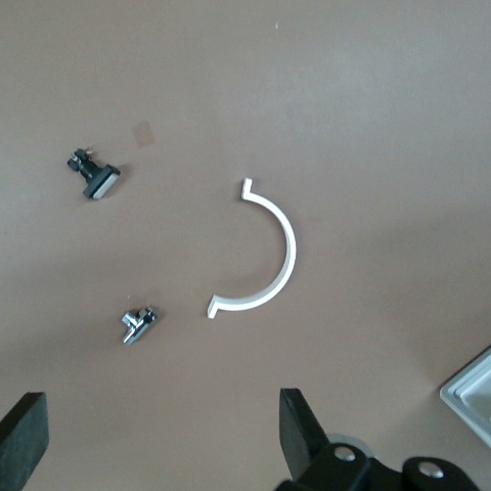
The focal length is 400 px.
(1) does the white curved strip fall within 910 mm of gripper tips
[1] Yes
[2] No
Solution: 1
